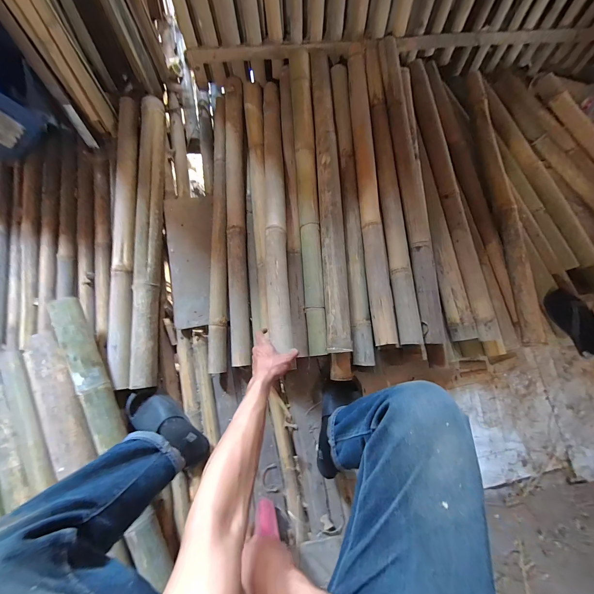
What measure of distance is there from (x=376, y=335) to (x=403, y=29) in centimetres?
105.3

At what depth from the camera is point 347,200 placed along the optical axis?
2.830ft

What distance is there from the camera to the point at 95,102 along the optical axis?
898 millimetres

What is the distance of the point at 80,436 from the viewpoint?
71.0cm

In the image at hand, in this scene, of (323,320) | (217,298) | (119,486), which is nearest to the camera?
(119,486)

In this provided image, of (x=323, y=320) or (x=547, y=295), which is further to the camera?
(x=547, y=295)

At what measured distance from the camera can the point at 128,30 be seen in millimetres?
887

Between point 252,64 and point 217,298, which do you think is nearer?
point 217,298

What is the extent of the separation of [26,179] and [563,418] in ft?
6.526

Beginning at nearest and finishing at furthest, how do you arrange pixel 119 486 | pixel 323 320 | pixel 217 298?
pixel 119 486, pixel 323 320, pixel 217 298

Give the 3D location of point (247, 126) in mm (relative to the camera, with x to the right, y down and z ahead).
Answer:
(-176, -605, 977)

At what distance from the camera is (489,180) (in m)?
0.943

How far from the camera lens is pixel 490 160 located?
0.947 meters

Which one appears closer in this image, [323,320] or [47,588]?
[47,588]

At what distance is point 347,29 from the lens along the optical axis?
3.086ft

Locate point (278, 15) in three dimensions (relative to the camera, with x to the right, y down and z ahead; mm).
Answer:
(-60, -909, 889)

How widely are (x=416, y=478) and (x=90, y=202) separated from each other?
1215mm

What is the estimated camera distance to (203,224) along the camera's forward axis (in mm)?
951

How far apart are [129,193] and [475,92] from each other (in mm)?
1286

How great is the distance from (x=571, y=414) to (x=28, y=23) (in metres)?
1.973

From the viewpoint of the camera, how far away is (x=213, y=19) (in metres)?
0.868

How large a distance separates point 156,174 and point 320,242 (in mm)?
629

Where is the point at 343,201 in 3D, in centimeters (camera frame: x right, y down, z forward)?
(14.6, -30.1, 86.6)
